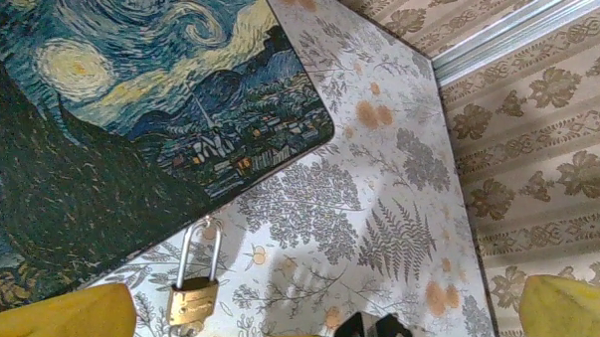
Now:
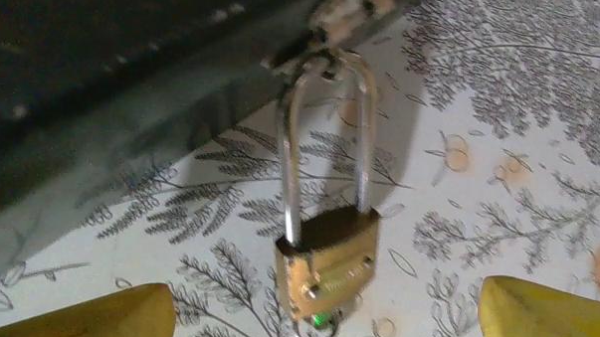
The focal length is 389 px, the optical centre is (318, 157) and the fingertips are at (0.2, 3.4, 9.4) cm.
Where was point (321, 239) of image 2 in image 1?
[191, 288]
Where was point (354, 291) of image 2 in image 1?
[201, 319]
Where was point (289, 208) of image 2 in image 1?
[180, 270]
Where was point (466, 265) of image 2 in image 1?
[258, 312]
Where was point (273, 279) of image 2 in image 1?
[161, 312]
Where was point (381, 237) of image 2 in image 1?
[217, 294]
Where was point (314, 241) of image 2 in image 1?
[188, 289]
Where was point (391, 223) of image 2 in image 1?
[222, 288]
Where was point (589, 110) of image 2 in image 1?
[331, 236]
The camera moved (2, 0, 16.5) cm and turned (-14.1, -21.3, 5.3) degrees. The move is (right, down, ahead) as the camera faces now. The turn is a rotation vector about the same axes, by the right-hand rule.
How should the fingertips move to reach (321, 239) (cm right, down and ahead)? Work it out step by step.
In image 1: (191, 288)
Lens distortion: small
Without the rotation = (191, 288) rotated by (14.1, 21.3, -5.3) degrees = (350, 187)
Disparity in y = 187 - 239 = -52 px
Pixels from centre = 187 - 157 = 30 px
Depth = (focal length * move down - pixels from centre * move ahead) / disparity = (389 * 0 - 30 * 16.5) / (-52) = (0 - 495) / (-52) = -495 / (-52) = 9.5 cm
Right of the camera = (x - centre x) * depth / focal length = (321 - 318) * 9.5 / 389 = 0.1 cm
Down from the camera = (y - centre y) * depth / focal length = (239 - 157) * 9.5 / 389 = 2.0 cm
From the fingertips = (right, down, depth) - fingertips = (0.1, 2.0, 9.5) - (0.2, 3.4, 9.4) = (-0.1, -1.4, 0.1) cm
Between the fingers? maybe
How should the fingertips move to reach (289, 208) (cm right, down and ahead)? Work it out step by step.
In image 1: (180, 270)
Lens distortion: small
Without the rotation = (180, 270) rotated by (14.1, 21.3, -5.3) degrees = (338, 172)
Disparity in x = 338 - 289 = 49 px
Pixels from centre = 338 - 318 = 20 px
Depth = (focal length * move right - pixels from centre * move ahead) / disparity = (389 * 2 - 20 * 16.5) / 49 = (778 - 330) / 49 = 448 / 49 = 9.1 cm
Right of the camera = (x - centre x) * depth / focal length = (289 - 318) * 9.1 / 389 = -0.7 cm
Down from the camera = (y - centre y) * depth / focal length = (208 - 157) * 9.1 / 389 = 1.2 cm
From the fingertips = (right, down, depth) - fingertips = (-0.7, 1.2, 9.1) - (0.2, 3.4, 9.4) = (-0.9, -2.2, -0.3) cm
Between the fingers? no
